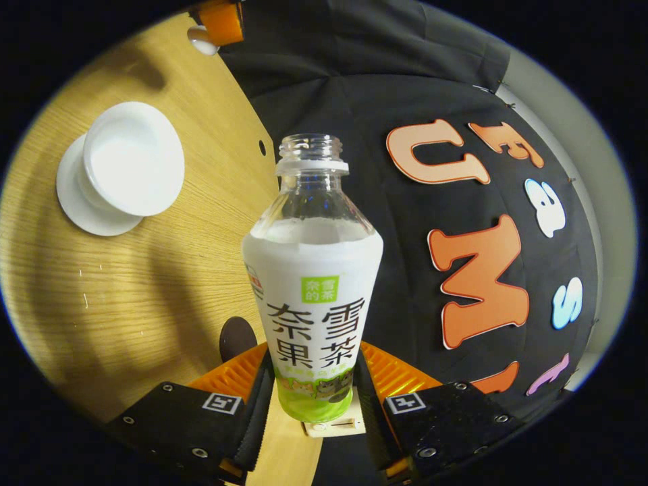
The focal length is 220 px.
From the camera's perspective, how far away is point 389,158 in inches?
17.89

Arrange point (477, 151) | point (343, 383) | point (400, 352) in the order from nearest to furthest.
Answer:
point (343, 383) < point (400, 352) < point (477, 151)

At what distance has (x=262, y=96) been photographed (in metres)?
0.529

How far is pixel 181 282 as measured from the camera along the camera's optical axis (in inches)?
6.63

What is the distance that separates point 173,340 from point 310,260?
0.164 m

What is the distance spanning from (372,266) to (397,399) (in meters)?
0.064

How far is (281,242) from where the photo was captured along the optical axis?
68 mm

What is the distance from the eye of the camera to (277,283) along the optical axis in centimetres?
7.0

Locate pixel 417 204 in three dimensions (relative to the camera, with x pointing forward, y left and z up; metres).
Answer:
(0.421, -0.200, 0.094)

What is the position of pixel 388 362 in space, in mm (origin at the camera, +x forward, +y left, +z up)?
(100, -38, -76)

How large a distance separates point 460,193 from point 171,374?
23.12 inches

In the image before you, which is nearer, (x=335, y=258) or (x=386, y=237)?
(x=335, y=258)

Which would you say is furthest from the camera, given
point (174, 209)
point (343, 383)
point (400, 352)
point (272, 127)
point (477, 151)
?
point (272, 127)

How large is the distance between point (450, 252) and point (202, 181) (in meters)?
0.457

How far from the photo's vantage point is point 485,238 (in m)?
0.375

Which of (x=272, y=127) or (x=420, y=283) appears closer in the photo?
(x=420, y=283)

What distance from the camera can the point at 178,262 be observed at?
172 millimetres

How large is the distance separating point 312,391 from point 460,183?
20.62 inches

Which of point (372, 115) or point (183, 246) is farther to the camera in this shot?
point (372, 115)

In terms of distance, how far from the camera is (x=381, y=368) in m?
0.096

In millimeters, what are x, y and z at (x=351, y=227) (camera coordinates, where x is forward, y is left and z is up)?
(73, -9, 6)

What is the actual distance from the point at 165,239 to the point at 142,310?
0.080 meters

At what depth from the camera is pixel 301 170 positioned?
0.254 ft
